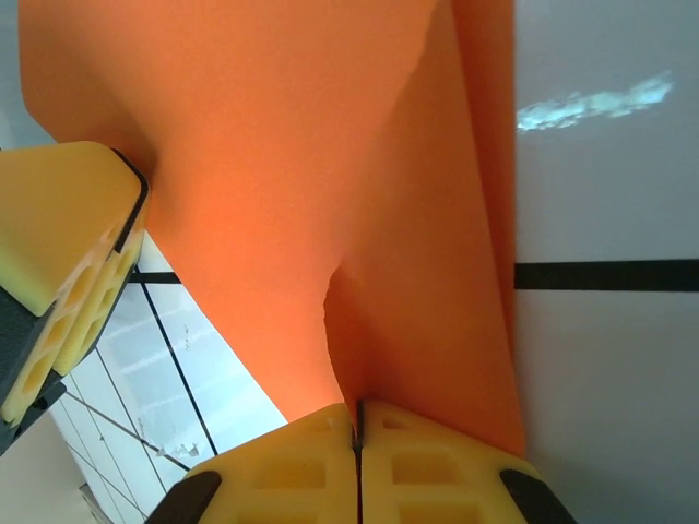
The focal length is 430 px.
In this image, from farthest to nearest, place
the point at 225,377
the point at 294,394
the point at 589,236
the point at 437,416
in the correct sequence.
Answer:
the point at 225,377 → the point at 294,394 → the point at 437,416 → the point at 589,236

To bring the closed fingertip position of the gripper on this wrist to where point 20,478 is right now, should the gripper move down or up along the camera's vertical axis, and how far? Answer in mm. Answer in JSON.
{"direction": "down", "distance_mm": 231}

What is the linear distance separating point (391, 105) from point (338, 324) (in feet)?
0.145

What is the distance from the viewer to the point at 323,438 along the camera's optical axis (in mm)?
73

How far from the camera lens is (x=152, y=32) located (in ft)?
0.296

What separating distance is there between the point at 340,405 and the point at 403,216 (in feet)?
0.135

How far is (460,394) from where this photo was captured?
0.075 metres

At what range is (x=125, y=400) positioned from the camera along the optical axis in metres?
0.233

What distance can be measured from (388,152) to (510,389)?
4.2cm

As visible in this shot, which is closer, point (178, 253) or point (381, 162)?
point (381, 162)

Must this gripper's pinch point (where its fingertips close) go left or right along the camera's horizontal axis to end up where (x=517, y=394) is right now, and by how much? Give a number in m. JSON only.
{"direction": "right", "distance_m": 0.025}

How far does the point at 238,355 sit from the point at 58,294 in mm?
50

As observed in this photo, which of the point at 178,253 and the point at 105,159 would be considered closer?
the point at 105,159

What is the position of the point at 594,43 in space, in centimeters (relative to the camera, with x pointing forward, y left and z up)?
(4.5, -2.6, 2.4)

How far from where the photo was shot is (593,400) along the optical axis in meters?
0.061

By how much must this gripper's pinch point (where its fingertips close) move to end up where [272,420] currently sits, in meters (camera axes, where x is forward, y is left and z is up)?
(0.035, 0.025, -0.011)

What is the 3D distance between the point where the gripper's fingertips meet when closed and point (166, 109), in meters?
0.083

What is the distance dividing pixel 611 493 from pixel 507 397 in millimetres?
20

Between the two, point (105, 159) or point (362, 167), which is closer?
point (362, 167)

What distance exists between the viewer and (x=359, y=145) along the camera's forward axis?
0.069 meters

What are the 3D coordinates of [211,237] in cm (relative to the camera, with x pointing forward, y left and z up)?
(10.7, 3.4, 0.7)

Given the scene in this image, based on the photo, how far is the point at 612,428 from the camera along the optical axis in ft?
0.199

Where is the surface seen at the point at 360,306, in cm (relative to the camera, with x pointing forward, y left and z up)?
(8.2, -0.2, -0.8)

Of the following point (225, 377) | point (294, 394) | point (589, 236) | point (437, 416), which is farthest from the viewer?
point (225, 377)

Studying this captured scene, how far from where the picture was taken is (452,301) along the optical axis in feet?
0.226

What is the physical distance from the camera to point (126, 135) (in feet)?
0.375

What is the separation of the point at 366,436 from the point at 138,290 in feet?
0.387
